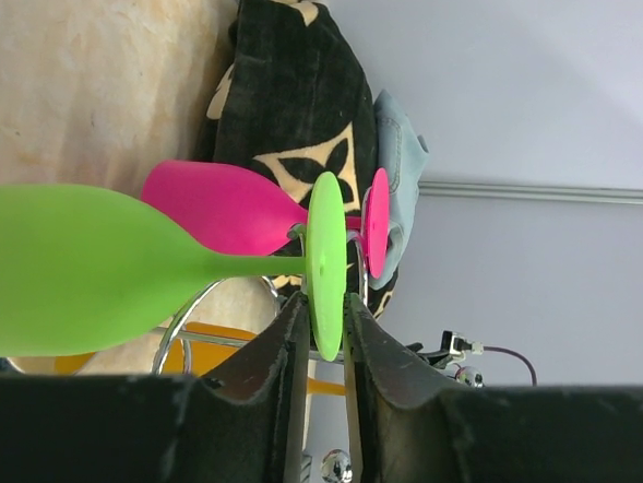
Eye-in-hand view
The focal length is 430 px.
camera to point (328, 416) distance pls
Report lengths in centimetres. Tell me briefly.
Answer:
Point (328, 416) has a depth from the camera of 109cm.
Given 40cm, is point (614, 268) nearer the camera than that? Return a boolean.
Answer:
false
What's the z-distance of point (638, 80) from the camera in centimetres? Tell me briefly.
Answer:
In this image, the depth of point (638, 80) is roughly 63cm.
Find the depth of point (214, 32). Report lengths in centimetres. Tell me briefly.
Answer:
The camera is separated from point (214, 32) by 52cm.
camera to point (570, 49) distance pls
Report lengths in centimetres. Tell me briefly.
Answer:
The depth of point (570, 49) is 59cm.
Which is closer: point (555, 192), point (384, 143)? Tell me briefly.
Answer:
Between point (555, 192) and point (384, 143), the lens is nearest to point (384, 143).
